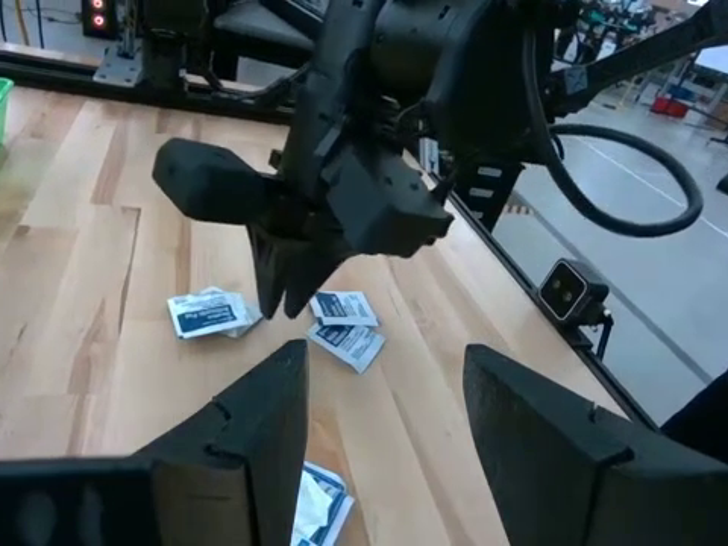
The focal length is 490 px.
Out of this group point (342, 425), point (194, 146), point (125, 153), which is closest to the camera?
point (194, 146)

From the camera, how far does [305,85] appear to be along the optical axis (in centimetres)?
27.0

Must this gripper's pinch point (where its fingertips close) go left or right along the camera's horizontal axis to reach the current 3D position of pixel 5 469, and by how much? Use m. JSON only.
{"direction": "left", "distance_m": 0.032}

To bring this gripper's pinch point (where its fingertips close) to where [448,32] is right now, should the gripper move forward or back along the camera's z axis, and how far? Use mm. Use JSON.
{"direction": "forward", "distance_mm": 92}

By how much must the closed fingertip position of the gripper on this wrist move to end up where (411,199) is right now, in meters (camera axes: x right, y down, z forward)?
(0.017, -0.057, 0.134)

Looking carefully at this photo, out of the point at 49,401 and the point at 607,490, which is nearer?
the point at 607,490

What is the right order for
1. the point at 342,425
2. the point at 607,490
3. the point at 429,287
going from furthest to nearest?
1. the point at 429,287
2. the point at 342,425
3. the point at 607,490

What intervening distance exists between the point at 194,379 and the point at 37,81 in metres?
0.554

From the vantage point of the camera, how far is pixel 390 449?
1.035 ft

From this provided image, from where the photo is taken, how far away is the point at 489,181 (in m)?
0.947

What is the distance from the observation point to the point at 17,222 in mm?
399

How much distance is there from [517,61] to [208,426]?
0.647 ft

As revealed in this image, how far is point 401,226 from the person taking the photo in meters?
0.235

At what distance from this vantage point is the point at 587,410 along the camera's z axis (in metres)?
0.075

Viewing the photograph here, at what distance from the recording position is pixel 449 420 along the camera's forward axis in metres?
0.350

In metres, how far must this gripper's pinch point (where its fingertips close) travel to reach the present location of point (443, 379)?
0.284

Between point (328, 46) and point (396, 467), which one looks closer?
point (328, 46)

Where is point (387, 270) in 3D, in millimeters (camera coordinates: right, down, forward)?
(23, -2, 486)

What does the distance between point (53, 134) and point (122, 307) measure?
0.307m

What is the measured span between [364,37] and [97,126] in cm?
46.4

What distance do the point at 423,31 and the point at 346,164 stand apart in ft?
0.233

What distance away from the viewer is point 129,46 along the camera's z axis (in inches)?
28.27

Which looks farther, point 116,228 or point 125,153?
point 125,153

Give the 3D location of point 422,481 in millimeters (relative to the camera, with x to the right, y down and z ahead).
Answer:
(36, 129, 303)

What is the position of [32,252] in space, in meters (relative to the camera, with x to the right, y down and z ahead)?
(-0.260, -0.016, 0.375)

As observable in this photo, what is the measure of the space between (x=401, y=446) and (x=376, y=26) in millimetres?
246

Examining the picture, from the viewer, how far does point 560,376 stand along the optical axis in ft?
1.369
